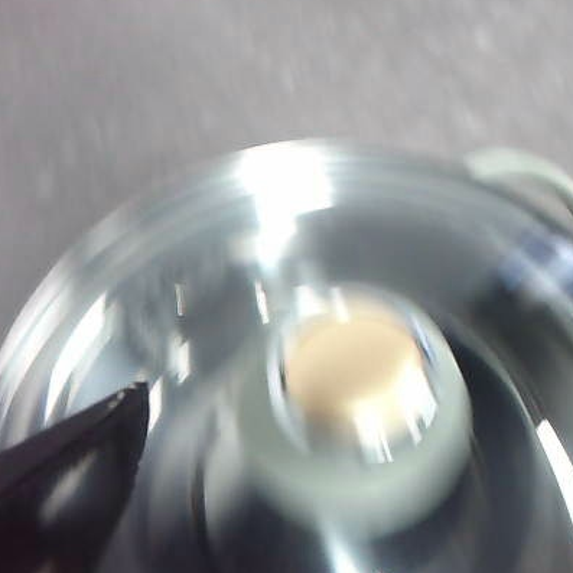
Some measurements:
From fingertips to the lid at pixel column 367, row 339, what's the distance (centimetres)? 4.6 centimetres.
